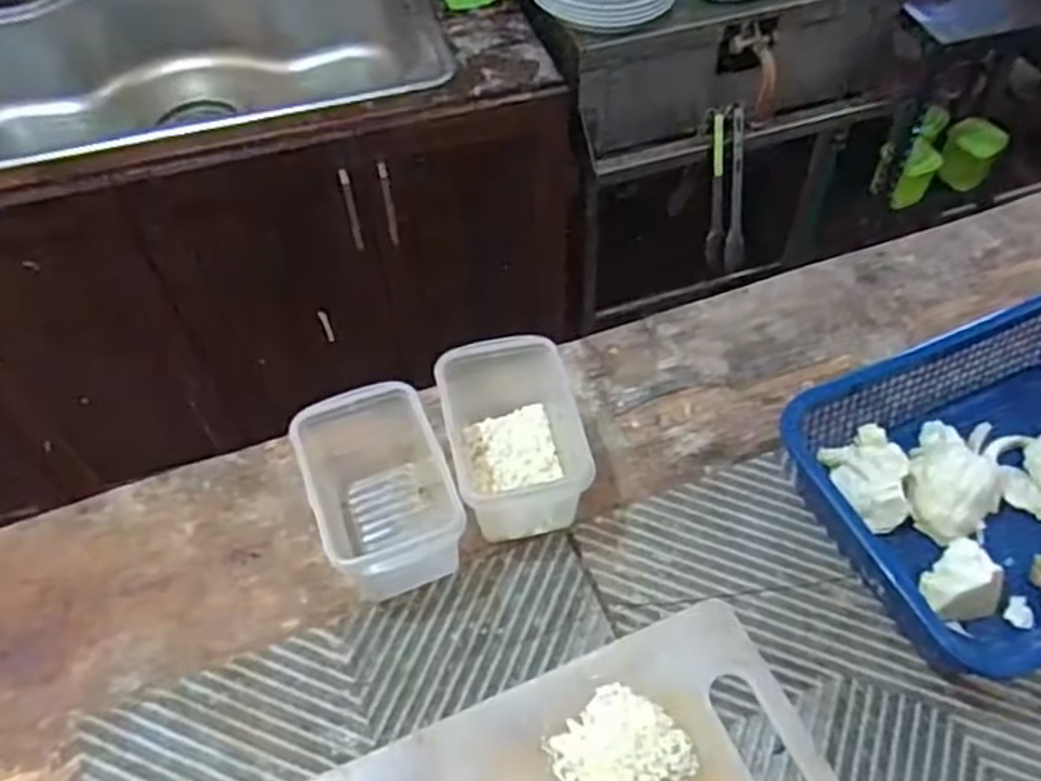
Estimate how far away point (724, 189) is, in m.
1.424
